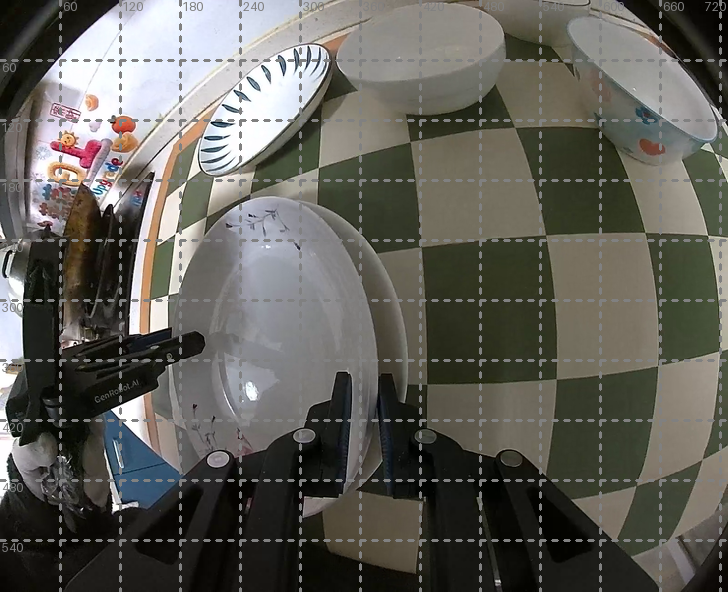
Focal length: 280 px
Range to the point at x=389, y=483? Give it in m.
0.067 meters
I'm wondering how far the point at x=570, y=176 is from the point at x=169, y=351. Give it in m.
0.291 meters
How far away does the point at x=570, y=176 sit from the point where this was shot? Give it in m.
0.121 meters
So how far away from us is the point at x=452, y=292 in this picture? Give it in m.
0.150 meters
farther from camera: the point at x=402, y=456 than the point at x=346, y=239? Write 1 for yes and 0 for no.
0
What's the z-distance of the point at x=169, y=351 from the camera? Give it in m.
0.167 meters
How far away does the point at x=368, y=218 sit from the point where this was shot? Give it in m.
0.176 meters
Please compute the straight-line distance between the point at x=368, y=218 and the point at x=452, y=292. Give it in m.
0.072 meters
